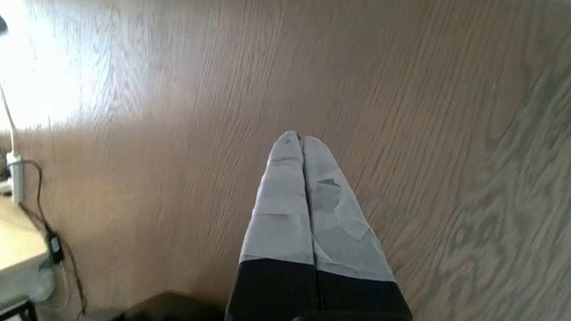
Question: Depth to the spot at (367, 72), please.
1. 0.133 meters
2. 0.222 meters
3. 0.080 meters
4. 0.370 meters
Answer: 4. 0.370 meters

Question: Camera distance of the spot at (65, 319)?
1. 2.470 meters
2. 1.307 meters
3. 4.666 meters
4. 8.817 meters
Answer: 2. 1.307 meters

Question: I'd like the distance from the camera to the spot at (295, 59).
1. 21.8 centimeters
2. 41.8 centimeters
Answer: 2. 41.8 centimeters

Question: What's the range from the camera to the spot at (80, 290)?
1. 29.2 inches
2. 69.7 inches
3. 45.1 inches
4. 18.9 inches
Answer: 3. 45.1 inches

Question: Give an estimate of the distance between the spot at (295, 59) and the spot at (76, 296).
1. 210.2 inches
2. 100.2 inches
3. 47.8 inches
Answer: 3. 47.8 inches

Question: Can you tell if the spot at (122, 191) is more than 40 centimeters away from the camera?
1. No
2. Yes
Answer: 2. Yes

